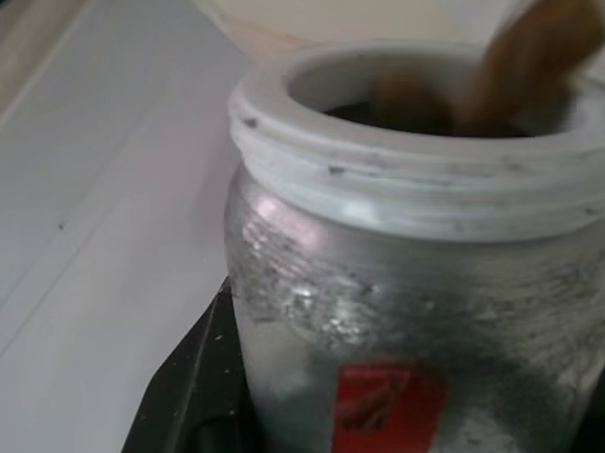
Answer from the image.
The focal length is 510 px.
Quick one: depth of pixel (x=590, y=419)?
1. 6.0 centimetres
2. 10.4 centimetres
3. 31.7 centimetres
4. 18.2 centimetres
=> 1
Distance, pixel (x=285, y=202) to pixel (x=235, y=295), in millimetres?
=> 14 millimetres
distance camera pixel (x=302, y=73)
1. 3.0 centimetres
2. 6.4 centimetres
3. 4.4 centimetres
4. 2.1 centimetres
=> 2
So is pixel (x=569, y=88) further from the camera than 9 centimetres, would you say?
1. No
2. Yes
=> 1
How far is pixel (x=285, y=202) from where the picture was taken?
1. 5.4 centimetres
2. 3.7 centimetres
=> 1
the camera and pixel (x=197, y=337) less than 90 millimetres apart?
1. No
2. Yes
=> 2
